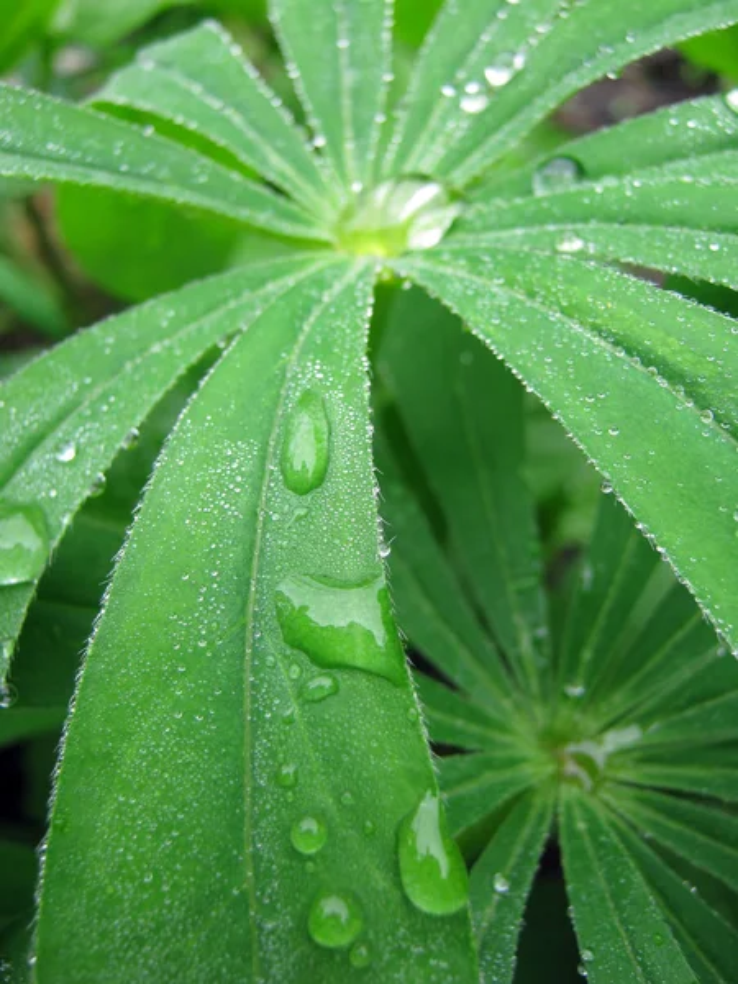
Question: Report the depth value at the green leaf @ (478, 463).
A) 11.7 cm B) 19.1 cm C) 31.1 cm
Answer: A) 11.7 cm

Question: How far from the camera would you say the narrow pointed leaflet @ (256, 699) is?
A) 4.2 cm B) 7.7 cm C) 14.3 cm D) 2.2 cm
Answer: B) 7.7 cm

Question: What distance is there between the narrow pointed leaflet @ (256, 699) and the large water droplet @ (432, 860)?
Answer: 1.4 cm

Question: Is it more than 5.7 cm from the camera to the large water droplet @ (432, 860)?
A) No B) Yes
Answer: B) Yes

